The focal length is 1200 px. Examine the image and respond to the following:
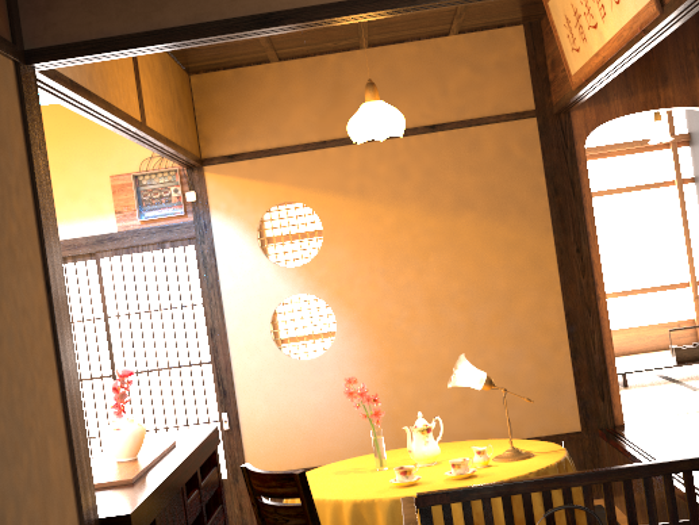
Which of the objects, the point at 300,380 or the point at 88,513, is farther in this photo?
the point at 300,380

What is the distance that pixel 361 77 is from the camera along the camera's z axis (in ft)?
25.1

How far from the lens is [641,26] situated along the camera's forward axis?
197 inches

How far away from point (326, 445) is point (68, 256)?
6.79 feet

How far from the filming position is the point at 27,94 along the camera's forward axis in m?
3.74

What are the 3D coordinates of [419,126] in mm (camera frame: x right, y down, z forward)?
(445, -863, 7637)

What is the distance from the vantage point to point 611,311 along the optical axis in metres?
16.0

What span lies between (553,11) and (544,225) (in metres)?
1.54

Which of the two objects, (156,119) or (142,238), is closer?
(156,119)

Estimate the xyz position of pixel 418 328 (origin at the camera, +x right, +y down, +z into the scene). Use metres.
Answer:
(0.44, 0.42, 7.63)

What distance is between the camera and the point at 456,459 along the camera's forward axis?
5.26m

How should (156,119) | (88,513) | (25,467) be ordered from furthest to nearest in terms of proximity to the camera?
(156,119) → (88,513) → (25,467)

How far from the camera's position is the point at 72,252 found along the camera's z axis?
25.2ft

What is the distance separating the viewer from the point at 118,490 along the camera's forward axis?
4387 millimetres

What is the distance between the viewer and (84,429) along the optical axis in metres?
3.85

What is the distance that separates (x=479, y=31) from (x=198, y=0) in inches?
162

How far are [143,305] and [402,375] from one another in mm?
2774

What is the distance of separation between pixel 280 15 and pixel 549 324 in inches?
169

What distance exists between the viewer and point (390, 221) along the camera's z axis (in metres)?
7.64

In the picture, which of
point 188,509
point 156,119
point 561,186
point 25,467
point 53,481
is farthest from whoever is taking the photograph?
point 561,186

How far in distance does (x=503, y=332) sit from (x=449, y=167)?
110 centimetres

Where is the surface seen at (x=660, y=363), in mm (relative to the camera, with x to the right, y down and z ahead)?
(2495, 810, 9698)

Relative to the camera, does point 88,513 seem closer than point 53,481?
No
